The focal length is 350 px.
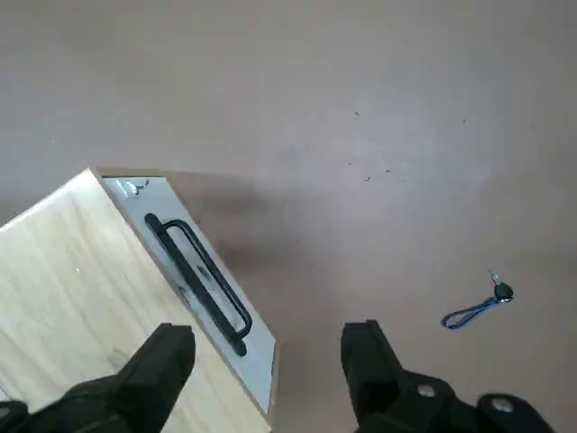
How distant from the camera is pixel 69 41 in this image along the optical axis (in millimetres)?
531

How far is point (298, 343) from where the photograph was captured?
1.933ft

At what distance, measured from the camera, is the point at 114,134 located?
1.798ft

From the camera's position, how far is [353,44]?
527 millimetres

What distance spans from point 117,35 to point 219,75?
16.7 centimetres

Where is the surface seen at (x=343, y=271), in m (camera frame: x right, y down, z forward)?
(0.085, 0.083, 0.573)

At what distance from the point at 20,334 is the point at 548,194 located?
0.744 metres

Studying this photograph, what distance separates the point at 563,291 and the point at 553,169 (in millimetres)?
205

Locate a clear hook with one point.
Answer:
[133, 188]

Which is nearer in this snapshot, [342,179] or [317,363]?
[342,179]

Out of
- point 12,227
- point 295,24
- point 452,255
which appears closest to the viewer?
point 12,227

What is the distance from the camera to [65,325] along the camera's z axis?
36.8 centimetres

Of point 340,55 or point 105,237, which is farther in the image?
point 340,55

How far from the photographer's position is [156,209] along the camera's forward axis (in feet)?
1.453

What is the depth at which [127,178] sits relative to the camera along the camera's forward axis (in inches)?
16.33

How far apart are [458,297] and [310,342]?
258 mm

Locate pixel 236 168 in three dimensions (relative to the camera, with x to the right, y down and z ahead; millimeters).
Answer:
(-86, -82, 553)

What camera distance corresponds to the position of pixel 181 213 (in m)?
0.520
